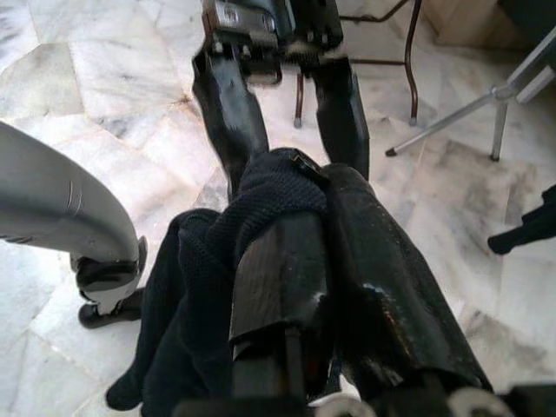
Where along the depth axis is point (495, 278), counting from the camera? 102.4 cm.
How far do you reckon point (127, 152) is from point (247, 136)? 96.6 cm.
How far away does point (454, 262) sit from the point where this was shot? 102.4 cm.
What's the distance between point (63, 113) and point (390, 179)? 101.0 cm.
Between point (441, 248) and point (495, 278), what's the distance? 17.2 cm.
